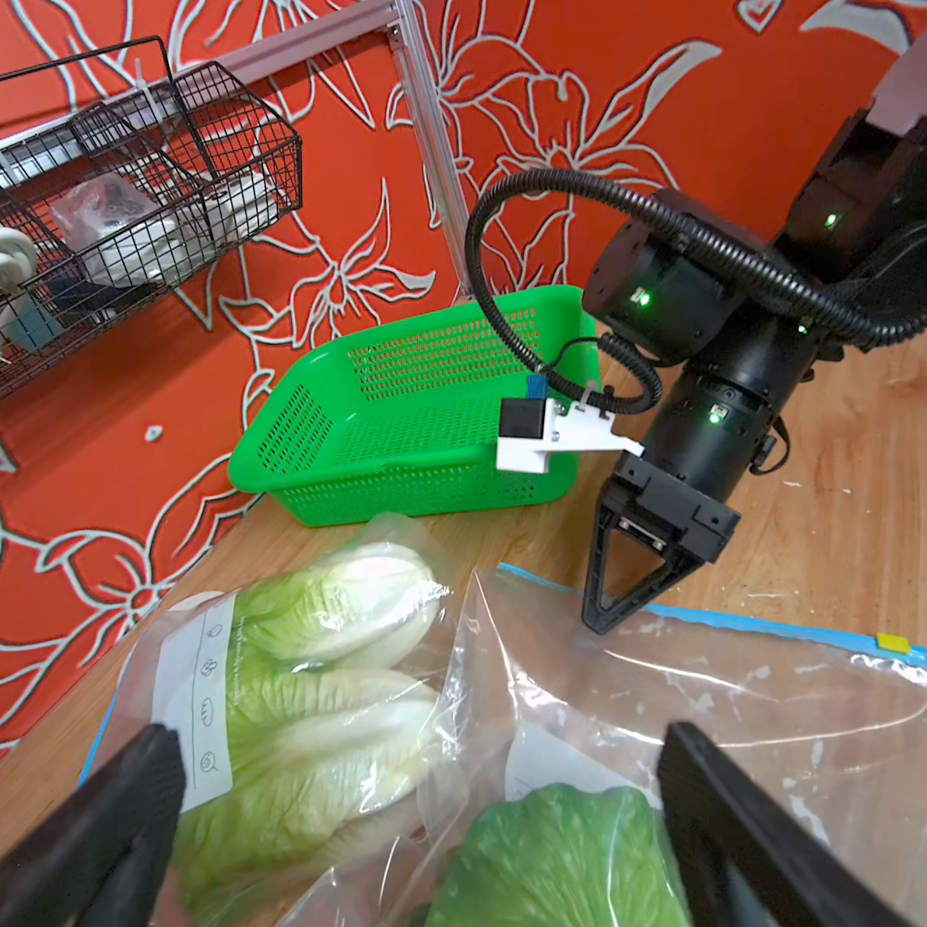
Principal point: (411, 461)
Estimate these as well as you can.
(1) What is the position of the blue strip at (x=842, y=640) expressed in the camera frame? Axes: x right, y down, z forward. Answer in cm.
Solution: (25.4, 10.7, 31.7)
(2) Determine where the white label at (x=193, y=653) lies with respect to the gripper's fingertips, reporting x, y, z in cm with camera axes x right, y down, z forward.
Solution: (-15.2, 7.4, 25.1)
